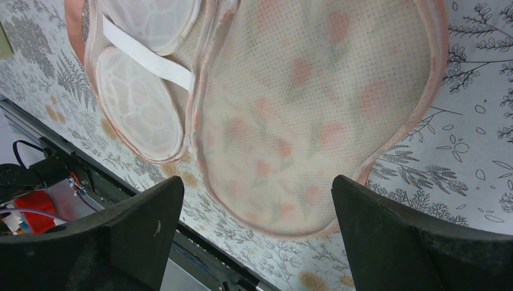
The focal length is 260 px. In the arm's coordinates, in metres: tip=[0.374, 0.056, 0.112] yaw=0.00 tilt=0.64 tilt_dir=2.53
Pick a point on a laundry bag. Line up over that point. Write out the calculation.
Laundry bag: at (314, 103)
Spot straight below the gripper: (322, 116)
Gap right in the picture ≈ -0.008 m
Gap up in the picture ≈ 0.010 m
Picture right, in the arm's axes = (cos(yaw), sin(yaw)) = (cos(0.00), sin(0.00)) = (1.000, 0.000)
Picture up, in the arm's axes = (-sin(yaw), cos(yaw)) = (0.000, 1.000)
Move = gap right * picture right + gap up * picture up = -0.008 * (1.000, 0.000) + 0.010 * (0.000, 1.000) = (-0.008, 0.010) m
Goal = tip + move = (0.374, 0.056) + (-0.008, 0.010) = (0.366, 0.066) m
Length of the move = sqrt((-0.008)^2 + 0.010^2) = 0.013 m
Already lined up (within 0.02 m)? 0.013 < 0.02, so yes
